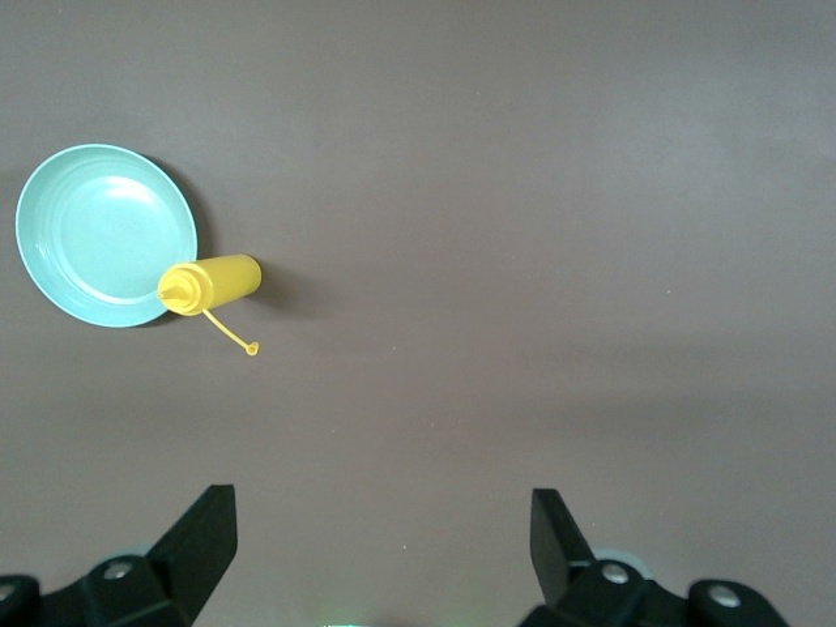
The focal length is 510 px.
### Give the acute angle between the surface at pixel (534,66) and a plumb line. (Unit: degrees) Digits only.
90

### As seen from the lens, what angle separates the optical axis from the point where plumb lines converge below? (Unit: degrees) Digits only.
10

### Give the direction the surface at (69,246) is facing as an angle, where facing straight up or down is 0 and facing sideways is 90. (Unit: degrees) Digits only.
4

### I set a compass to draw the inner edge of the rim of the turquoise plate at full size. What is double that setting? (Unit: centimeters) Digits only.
18

